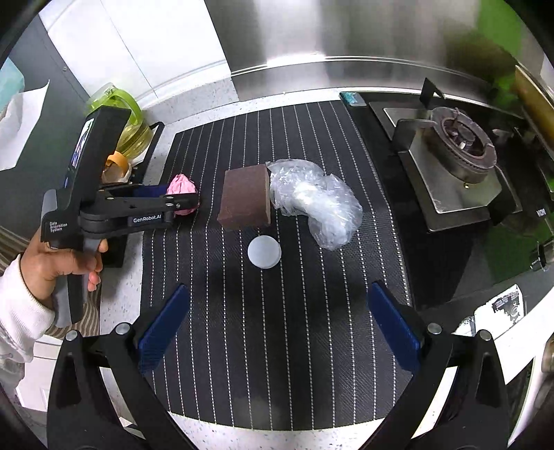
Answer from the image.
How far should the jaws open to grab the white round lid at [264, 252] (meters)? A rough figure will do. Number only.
0.03
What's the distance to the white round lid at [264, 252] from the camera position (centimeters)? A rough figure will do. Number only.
20
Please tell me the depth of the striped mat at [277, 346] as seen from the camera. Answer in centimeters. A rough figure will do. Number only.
18
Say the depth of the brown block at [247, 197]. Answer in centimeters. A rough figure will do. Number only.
21
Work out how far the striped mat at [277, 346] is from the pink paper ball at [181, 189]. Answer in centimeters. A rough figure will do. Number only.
20
